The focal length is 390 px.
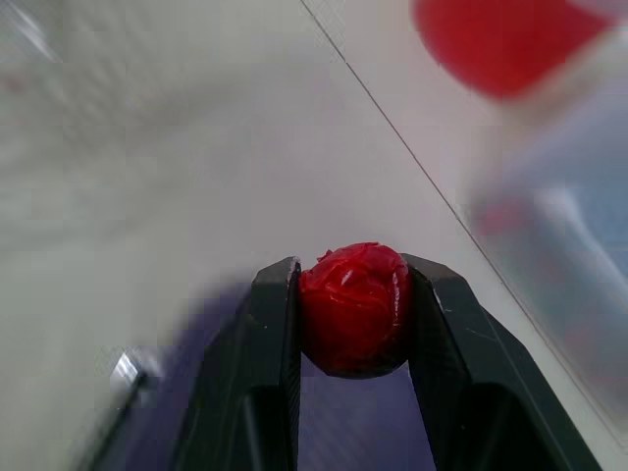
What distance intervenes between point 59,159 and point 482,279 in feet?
0.916

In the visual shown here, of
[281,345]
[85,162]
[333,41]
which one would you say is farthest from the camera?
[333,41]

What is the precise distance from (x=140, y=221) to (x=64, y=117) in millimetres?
77

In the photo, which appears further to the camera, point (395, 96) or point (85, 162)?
point (395, 96)

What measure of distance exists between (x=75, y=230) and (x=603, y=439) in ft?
1.182

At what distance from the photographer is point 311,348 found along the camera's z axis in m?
0.081

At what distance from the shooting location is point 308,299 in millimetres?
78

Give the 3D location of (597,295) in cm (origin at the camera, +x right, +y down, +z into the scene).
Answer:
(16.2, 3.3, 21.8)

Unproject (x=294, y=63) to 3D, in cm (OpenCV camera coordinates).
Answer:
(-1.5, -13.0, 28.7)

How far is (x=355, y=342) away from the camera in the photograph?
7.5 centimetres

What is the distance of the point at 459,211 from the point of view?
29.1 centimetres

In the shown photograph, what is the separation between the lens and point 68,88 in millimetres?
226

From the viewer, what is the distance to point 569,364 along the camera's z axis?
0.262 meters

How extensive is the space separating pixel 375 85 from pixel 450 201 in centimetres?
10.9

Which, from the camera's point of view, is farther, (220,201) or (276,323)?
(220,201)

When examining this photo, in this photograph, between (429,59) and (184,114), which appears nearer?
(184,114)

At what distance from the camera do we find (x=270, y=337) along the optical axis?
64 millimetres

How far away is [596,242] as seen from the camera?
20.6 cm

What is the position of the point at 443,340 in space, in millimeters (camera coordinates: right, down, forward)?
(21, 17, 64)

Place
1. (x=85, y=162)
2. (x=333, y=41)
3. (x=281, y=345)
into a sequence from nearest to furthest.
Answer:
(x=281, y=345) → (x=85, y=162) → (x=333, y=41)

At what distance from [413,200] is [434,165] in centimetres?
3.9

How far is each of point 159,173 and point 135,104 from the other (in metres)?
0.048

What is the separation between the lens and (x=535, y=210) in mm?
228
